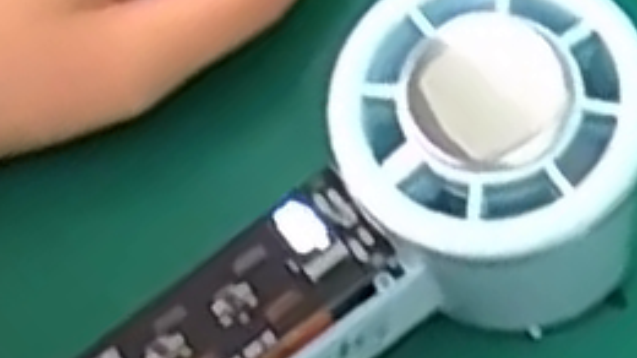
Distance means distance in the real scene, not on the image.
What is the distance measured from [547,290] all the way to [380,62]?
0.06 metres

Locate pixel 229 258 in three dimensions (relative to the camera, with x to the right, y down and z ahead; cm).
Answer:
(-1.6, 1.5, 27.3)

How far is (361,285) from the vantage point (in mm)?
269

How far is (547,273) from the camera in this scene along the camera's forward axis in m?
0.29

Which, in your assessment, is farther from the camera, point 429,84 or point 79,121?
point 79,121

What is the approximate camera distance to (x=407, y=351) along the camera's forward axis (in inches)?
11.61

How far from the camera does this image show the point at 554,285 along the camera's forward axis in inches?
11.59

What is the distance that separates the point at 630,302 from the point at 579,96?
6.3 centimetres

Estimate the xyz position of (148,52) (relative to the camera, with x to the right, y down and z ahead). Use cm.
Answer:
(-3.6, -2.6, 31.7)

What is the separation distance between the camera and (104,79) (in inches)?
12.48

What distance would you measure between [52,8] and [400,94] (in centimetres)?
8.1

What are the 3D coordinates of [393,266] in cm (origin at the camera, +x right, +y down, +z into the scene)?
(1.4, 1.6, 27.0)

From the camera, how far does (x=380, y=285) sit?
0.27m

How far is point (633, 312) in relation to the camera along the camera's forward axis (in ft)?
1.00

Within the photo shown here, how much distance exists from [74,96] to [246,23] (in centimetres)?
3.9

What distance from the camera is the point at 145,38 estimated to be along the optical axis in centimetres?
31.6

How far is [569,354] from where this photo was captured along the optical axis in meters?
0.30

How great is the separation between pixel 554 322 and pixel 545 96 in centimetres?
5.8

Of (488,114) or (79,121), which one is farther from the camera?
(79,121)
